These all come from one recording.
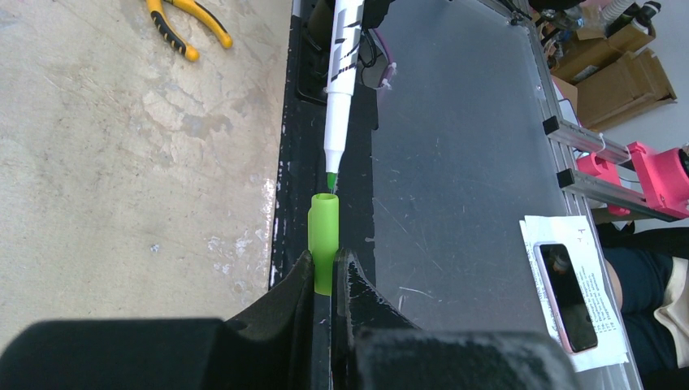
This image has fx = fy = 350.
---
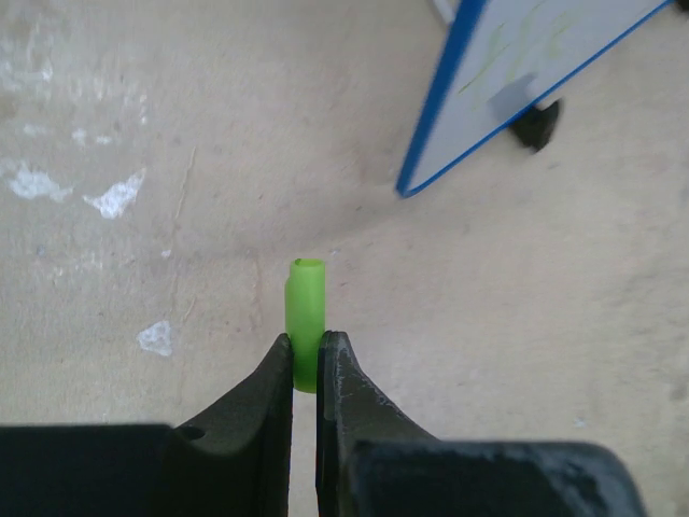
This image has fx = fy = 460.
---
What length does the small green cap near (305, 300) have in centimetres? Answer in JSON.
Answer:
{"value_cm": 4.1}
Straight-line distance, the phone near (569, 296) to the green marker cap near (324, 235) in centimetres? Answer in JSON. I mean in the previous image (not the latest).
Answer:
{"value_cm": 51.3}
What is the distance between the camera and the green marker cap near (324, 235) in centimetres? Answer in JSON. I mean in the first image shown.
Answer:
{"value_cm": 13.9}
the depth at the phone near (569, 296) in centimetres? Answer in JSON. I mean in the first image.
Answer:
{"value_cm": 50.8}
